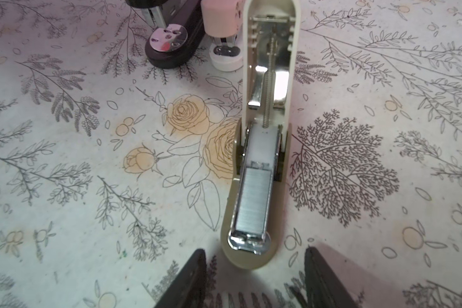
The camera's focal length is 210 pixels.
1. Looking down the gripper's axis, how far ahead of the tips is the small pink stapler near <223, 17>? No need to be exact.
Roughly 8cm.
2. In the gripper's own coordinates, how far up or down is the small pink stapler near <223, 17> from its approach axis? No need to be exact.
The gripper should go 9cm up.
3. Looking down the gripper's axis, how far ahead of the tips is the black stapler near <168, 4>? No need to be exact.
Roughly 10cm.
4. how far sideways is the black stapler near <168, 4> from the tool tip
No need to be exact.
5cm left, approximately.
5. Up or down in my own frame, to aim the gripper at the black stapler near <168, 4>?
Move up.
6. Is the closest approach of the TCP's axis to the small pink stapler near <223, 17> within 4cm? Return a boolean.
False
